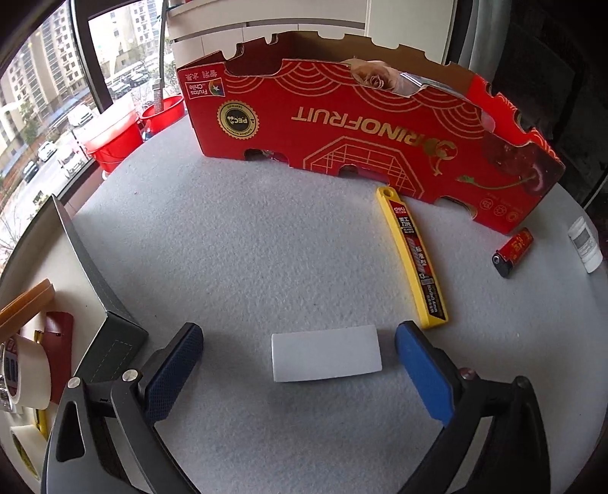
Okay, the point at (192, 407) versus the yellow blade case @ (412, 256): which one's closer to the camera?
the point at (192, 407)

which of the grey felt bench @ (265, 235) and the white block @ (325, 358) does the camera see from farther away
the grey felt bench

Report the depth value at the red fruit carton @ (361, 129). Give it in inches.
4.9 inches

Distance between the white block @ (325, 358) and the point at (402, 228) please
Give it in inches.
3.5 inches

